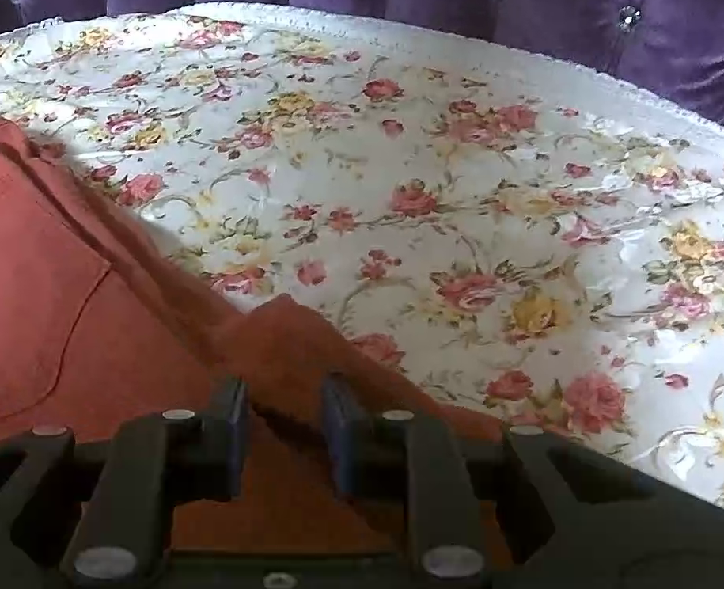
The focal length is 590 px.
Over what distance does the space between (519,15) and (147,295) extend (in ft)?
1.184

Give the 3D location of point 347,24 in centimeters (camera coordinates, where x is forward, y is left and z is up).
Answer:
(44.3, 0.7, 21.7)

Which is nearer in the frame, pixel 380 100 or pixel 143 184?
pixel 143 184

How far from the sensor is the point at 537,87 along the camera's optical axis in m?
0.375

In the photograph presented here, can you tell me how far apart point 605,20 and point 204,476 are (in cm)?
41.7

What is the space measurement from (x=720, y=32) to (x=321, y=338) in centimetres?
35.8

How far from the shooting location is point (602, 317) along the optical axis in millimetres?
242

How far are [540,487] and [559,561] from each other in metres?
0.017

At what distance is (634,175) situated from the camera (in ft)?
1.029

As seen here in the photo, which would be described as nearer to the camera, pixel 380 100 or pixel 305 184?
pixel 305 184

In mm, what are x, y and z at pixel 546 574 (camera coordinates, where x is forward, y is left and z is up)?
(56, -20, -30)

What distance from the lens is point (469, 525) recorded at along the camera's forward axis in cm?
6.6

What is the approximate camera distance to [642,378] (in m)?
0.221

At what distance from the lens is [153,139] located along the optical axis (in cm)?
34.4

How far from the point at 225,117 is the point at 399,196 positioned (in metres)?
0.138

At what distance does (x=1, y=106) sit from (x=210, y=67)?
0.177m

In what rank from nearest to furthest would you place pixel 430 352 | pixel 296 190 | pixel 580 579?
pixel 580 579 → pixel 430 352 → pixel 296 190

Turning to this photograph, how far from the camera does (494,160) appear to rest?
0.322 m

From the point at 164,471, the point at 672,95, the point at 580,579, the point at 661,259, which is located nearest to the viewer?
the point at 580,579

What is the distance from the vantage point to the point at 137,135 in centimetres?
34.8

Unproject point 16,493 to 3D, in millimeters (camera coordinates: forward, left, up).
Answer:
(63, 43, -26)

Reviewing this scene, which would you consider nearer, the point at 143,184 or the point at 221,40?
the point at 143,184

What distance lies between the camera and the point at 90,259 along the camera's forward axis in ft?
0.711
